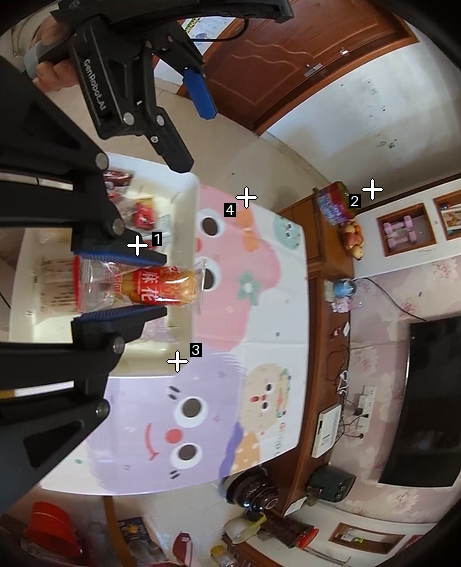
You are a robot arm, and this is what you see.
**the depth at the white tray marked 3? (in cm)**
29.8 cm

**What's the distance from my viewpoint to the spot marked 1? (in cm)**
9.5 cm

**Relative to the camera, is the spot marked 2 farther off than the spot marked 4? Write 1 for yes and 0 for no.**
1

